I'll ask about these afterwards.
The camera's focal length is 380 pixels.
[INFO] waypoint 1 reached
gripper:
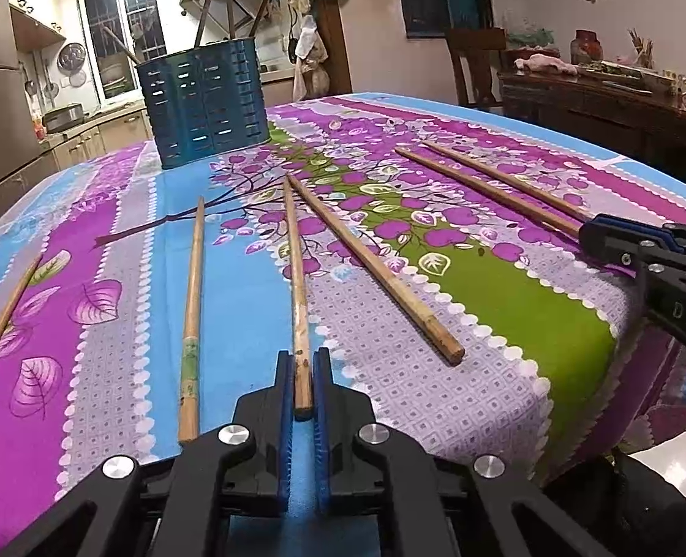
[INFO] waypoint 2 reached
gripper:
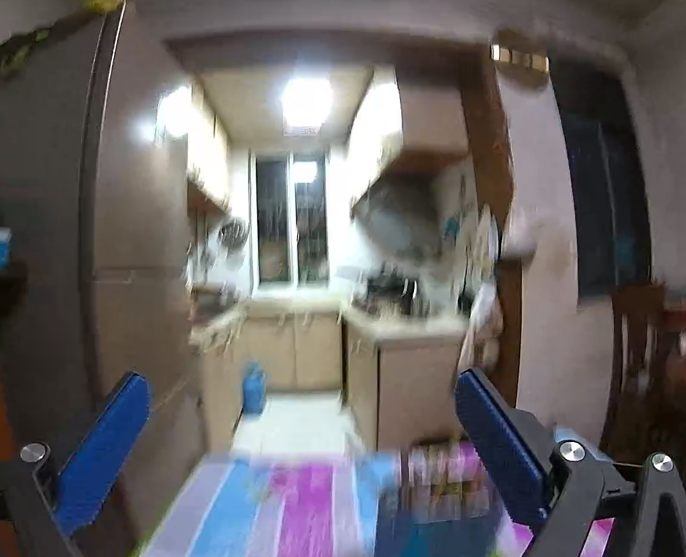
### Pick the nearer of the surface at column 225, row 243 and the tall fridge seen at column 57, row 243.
tall fridge seen at column 57, row 243

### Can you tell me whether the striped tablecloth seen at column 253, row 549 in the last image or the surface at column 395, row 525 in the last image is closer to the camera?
surface at column 395, row 525 in the last image

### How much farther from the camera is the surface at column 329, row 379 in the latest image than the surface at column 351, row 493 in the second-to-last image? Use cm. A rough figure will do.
310

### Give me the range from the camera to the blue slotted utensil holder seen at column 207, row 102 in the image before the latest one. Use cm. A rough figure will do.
40

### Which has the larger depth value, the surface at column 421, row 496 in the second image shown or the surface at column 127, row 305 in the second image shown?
surface at column 127, row 305 in the second image shown

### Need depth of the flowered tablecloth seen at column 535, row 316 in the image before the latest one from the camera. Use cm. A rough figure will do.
15

